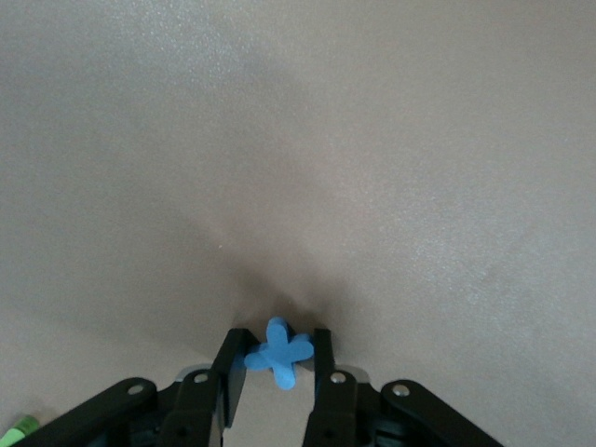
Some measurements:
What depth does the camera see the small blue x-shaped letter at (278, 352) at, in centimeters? Maybe 14.2 cm.
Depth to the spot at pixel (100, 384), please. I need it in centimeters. Looks like 15.7 cm.
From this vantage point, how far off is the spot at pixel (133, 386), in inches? Close to 4.3 in.
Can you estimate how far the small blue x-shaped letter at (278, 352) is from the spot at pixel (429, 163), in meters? It's about 0.095 m.
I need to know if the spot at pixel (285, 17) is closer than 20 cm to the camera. Yes.
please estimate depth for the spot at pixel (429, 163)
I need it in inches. It's 5.5 in away.
